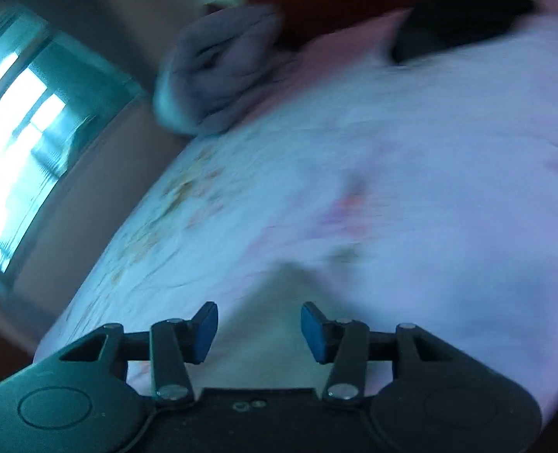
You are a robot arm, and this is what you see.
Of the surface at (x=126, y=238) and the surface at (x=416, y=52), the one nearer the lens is the surface at (x=416, y=52).
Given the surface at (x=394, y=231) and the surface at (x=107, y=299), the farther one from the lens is the surface at (x=107, y=299).
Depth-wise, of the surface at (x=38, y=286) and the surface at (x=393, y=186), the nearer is the surface at (x=393, y=186).
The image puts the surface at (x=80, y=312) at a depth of 795 millimeters.
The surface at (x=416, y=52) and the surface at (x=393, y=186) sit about 298 millimeters from each other.
